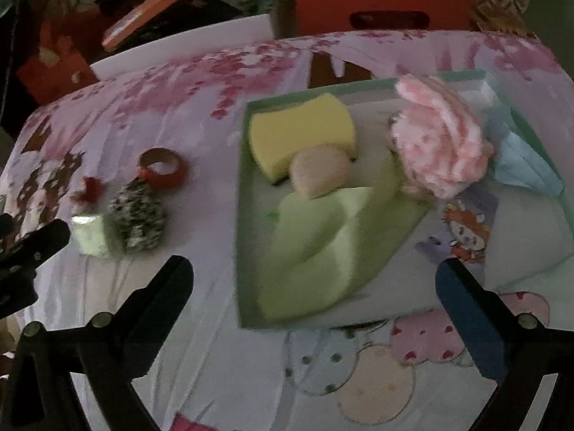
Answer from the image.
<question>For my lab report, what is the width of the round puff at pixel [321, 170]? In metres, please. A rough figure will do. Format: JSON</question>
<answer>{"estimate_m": 0.05}</answer>
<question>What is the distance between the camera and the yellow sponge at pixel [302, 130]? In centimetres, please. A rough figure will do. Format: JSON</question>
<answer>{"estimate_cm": 27}</answer>
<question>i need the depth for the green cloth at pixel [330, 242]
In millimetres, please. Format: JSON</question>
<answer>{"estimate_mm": 213}</answer>
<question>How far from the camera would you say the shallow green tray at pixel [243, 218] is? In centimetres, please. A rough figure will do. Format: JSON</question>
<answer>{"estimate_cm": 24}</answer>
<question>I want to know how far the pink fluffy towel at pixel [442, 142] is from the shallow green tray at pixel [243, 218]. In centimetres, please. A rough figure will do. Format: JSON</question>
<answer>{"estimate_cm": 17}</answer>
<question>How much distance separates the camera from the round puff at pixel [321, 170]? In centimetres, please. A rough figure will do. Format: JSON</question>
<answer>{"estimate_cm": 23}</answer>
